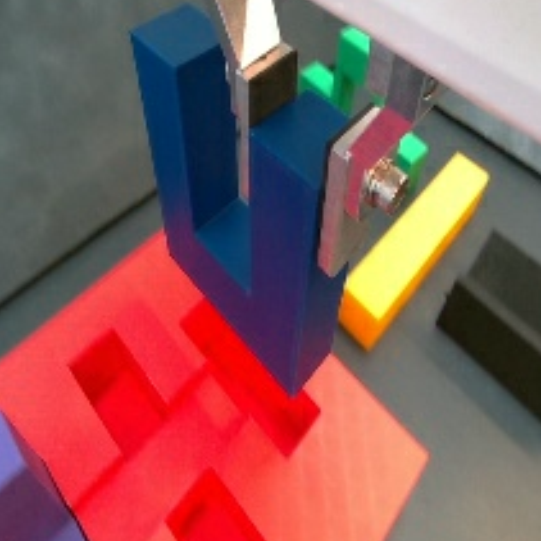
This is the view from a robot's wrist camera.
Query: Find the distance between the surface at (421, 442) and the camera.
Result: ~30.3 centimeters
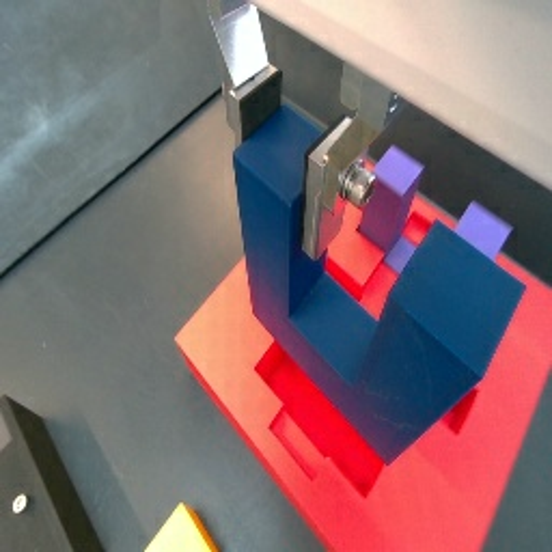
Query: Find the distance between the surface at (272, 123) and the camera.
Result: ~14.4 centimeters
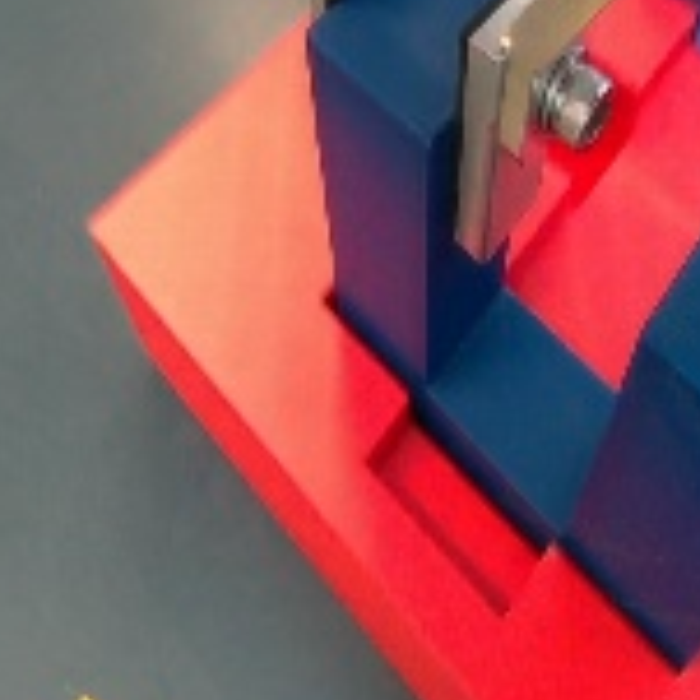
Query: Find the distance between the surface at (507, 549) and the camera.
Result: ~16.9 centimeters
